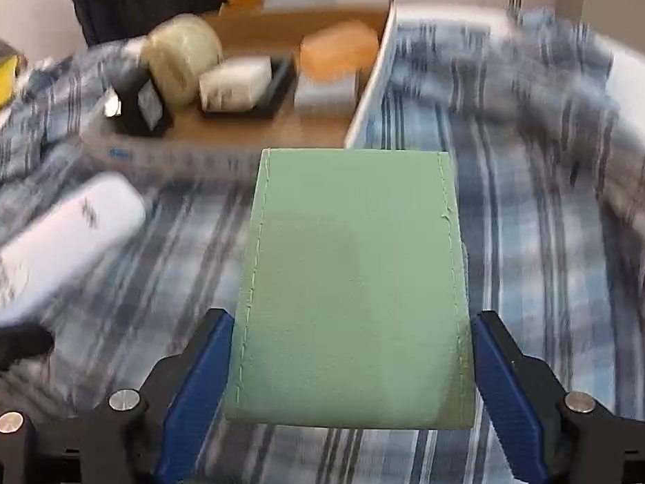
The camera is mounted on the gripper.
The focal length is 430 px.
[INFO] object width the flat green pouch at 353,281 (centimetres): 7
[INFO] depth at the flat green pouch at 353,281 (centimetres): 12
